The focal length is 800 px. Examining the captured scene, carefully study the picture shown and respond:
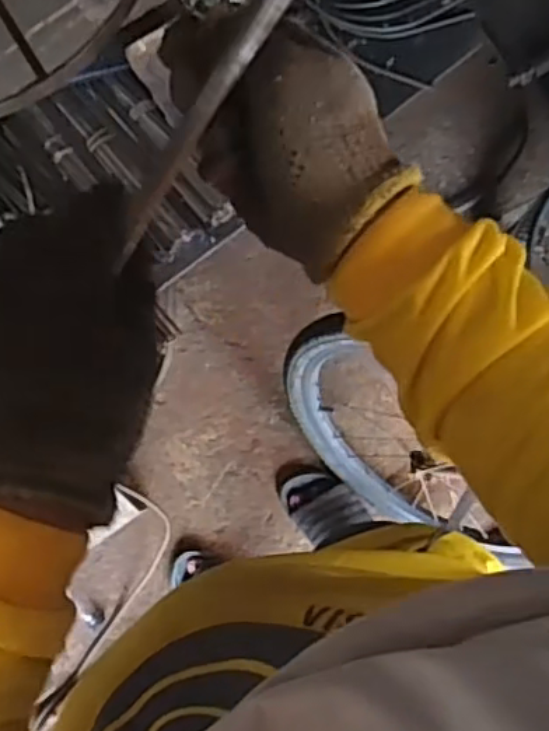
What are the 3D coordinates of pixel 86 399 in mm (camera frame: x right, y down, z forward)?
(-76, 14, 316)

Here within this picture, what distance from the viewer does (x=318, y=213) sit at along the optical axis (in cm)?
36.3

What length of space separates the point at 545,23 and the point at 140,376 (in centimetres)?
83.3

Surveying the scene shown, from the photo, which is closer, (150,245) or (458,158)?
(150,245)

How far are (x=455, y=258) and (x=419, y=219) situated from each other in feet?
0.086

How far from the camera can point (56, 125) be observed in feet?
3.141

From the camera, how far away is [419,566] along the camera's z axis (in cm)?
51.8

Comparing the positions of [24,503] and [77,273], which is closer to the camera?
[24,503]

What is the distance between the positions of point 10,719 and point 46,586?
2.26 inches

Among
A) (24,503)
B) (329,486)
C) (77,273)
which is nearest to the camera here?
(24,503)

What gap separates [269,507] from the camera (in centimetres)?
133.0

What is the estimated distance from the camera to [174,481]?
4.381 feet

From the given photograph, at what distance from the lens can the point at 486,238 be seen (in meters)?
0.357

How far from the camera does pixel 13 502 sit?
0.295 m

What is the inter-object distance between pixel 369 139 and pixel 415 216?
1.57 inches

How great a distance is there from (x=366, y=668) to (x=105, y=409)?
0.469ft

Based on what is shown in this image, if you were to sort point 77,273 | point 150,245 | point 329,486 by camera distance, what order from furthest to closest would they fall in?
point 329,486 > point 150,245 > point 77,273

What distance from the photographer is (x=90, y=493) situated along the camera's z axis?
31.0 centimetres

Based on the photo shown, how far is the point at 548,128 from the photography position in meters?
1.332

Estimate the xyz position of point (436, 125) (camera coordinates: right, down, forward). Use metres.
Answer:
(0.264, -0.395, 1.347)

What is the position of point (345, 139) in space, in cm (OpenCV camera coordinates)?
(3.0, -9.8, 35.4)

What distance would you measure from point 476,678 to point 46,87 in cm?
33.0

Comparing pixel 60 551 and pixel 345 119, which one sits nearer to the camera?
pixel 60 551
